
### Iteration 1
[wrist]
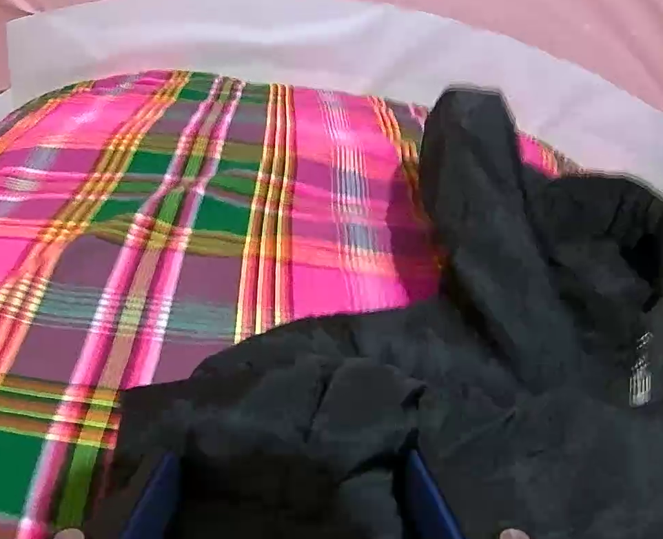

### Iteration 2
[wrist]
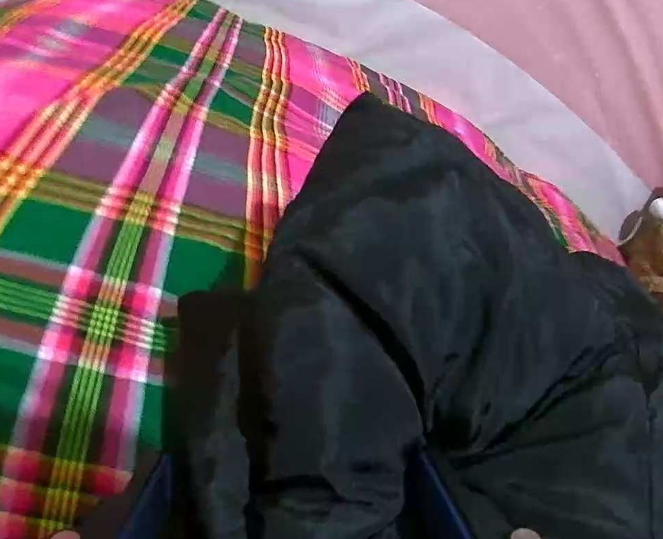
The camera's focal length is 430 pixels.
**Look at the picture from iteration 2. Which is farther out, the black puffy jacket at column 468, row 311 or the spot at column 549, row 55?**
The spot at column 549, row 55.

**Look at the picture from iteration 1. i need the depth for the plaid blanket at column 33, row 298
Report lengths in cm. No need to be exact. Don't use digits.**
Nineteen centimetres.

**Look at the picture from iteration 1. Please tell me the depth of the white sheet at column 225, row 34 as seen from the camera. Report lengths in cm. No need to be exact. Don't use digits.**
Fifty-three centimetres.

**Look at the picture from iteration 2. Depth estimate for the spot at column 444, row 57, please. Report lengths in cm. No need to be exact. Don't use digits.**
Sixty-six centimetres.

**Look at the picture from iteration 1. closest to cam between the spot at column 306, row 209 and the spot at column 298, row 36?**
The spot at column 306, row 209.

